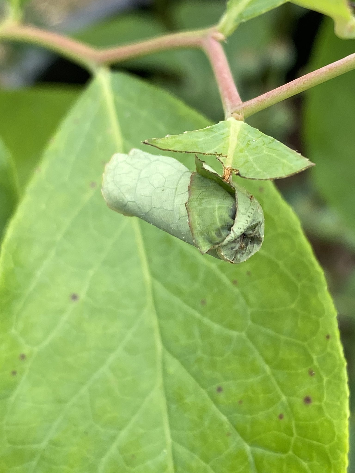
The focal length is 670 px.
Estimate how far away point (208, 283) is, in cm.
9.6
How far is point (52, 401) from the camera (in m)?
0.09
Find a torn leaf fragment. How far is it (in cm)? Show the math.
Location: (237, 150)
Opposite edges: (145, 140), (313, 164)
Apparent size = √((313 - 145)² + (164 - 140)²) = 170 px
Actual size ≈ 1.7 cm
Depth = focal length × actual size / apparent size = 670 × 1.7 / 170 = 6.7 cm
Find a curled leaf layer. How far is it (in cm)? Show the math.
Location: (186, 203)
Opposite edges: (106, 168), (262, 237)
Apparent size = √((262 - 106)² + (237 - 168)²) = 171 px
Actual size ≈ 1.7 cm
Depth = focal length × actual size / apparent size = 670 × 1.7 / 171 = 6.7 cm
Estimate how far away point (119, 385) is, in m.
0.09
